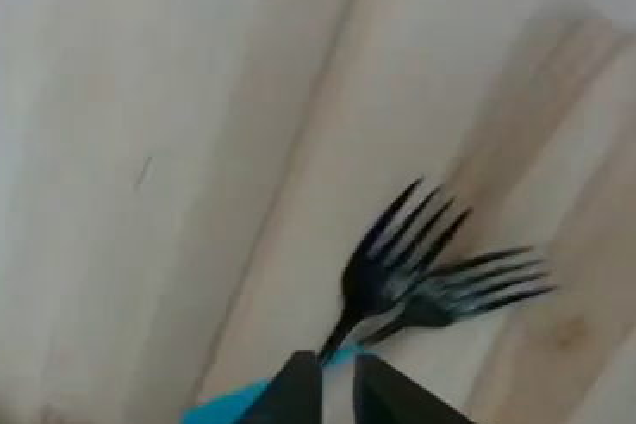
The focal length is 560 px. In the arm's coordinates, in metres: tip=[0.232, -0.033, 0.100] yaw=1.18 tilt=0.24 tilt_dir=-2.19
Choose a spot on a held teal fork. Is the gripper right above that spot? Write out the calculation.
Held teal fork: pixel (373, 281)
Spot straight below the gripper: (382, 246)
Offset right in the image ≈ -0.004 m
Offset up in the image ≈ -0.015 m
Image right, in the arm's axes = (cos(yaw), sin(yaw)) = (cos(1.18), sin(1.18)) = (0.381, 0.925)
Image up, in the arm's axes = (-sin(yaw), cos(yaw)) = (-0.925, 0.381)
Move = offset right · image right + offset up · image up = -0.004 · (0.381, 0.925) + (-0.015) · (-0.925, 0.381) = (0.012, -0.009) m
Goal = tip + move = (0.232, -0.033) + (0.012, -0.009) = (0.244, -0.042) m
Length of the move = √(0.012² + (-0.009)²) = 0.015 m
Lined up (within 0.02 m)? 0.015 < 0.02, so yes
